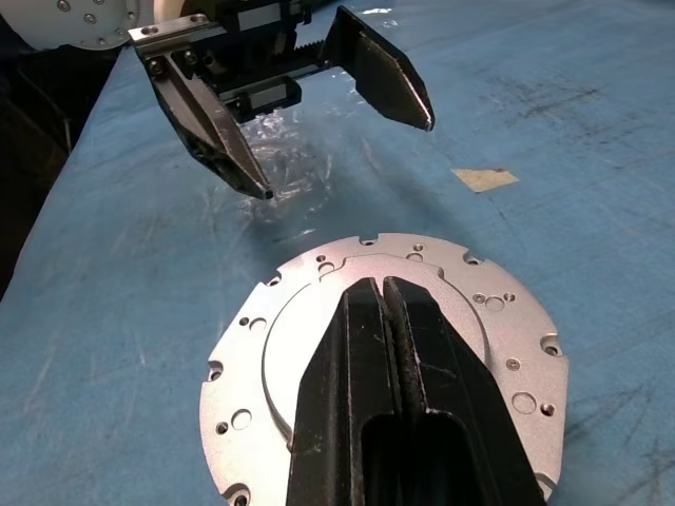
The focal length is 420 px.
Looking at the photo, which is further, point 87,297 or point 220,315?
point 87,297

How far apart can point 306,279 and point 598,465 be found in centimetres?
9.6

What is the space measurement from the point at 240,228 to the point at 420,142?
12.7 centimetres

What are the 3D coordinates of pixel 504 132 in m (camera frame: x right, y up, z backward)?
(0.107, 0.079, -0.259)

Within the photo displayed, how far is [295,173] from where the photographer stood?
10.55 inches

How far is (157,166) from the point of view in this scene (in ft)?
1.053

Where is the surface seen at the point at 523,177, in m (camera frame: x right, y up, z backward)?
(0.101, 0.043, -0.220)

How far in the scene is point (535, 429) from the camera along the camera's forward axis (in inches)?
3.34

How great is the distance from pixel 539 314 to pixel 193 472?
0.116 metres

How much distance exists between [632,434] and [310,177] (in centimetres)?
20.2

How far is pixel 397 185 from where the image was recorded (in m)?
0.237

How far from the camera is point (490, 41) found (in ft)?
1.270

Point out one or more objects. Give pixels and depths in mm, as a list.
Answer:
- lid (293,346): 107 mm

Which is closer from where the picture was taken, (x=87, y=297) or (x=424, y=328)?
(x=424, y=328)

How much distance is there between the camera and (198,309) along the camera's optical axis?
0.191 meters

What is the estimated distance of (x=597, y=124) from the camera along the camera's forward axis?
0.244m

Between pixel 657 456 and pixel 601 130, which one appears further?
pixel 601 130

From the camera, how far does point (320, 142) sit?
0.962 ft
